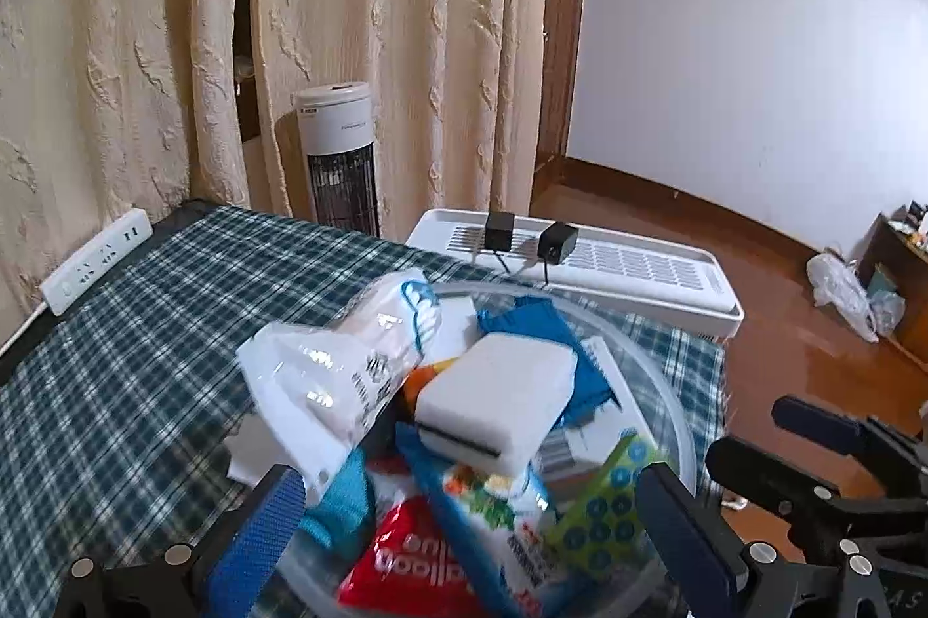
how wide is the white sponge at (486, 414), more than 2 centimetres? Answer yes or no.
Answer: Yes.
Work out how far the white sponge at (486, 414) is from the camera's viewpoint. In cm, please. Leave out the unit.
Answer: 14.4
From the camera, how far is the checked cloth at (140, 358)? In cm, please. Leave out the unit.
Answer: 25.4
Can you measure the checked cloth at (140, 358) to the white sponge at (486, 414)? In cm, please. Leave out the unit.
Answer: 30.4
